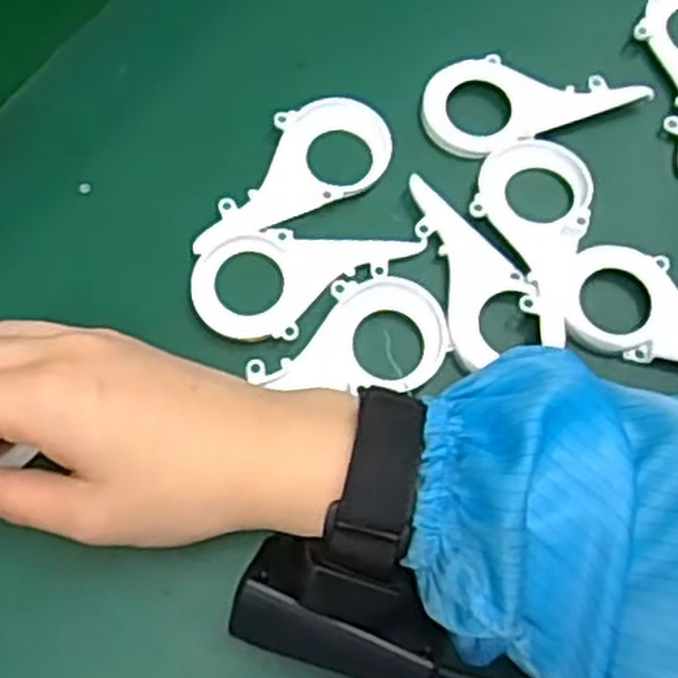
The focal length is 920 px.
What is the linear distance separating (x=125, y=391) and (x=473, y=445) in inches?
4.41

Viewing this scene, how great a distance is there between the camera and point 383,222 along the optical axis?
0.380 meters

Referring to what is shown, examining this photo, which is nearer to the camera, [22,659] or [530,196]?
[22,659]

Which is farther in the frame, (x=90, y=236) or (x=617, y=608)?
(x=90, y=236)

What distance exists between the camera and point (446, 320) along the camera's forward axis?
14.44 inches

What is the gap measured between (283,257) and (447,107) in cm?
9.7

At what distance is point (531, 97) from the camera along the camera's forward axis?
0.400 metres

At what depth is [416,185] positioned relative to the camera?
1.251ft

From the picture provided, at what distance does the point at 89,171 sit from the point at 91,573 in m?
0.167

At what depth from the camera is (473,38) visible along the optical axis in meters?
0.410

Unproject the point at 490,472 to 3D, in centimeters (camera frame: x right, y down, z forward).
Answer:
(4.5, 4.0, 27.7)

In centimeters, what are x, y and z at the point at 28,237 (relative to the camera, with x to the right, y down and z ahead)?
(-12.9, -4.2, 37.2)

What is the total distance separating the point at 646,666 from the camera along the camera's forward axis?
0.950 feet

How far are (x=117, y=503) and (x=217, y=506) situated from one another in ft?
0.104

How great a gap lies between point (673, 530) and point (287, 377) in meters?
0.146

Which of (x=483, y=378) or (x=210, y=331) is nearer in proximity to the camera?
(x=483, y=378)

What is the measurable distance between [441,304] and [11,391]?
0.171 m

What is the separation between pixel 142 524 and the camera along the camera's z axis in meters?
0.290

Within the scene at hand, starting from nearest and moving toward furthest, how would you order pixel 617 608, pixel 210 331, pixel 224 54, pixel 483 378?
pixel 617 608
pixel 483 378
pixel 210 331
pixel 224 54

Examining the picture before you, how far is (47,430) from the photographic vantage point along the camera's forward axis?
283mm

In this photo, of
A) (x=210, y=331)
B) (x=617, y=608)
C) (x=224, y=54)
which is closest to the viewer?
(x=617, y=608)

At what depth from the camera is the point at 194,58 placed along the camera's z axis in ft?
1.319

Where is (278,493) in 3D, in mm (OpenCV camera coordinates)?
(-20, 50, 296)
